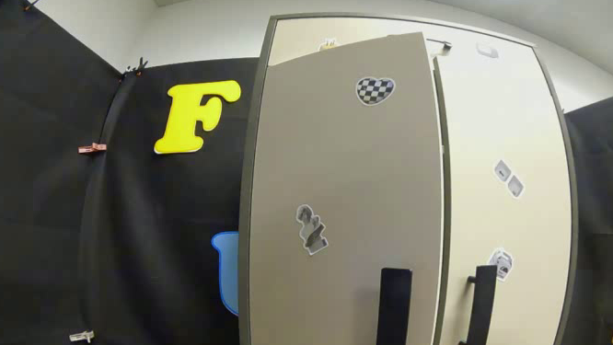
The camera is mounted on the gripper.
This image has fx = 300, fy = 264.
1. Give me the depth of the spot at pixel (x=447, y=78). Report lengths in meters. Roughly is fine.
0.33 m
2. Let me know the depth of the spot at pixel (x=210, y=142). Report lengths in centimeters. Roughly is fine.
99 cm
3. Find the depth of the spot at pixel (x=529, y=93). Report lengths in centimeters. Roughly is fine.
34 cm
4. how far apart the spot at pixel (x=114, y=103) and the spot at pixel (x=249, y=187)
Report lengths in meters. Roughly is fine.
1.02 m
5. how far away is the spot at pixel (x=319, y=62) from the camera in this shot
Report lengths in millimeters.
414 mm
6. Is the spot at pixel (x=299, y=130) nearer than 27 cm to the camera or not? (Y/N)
N
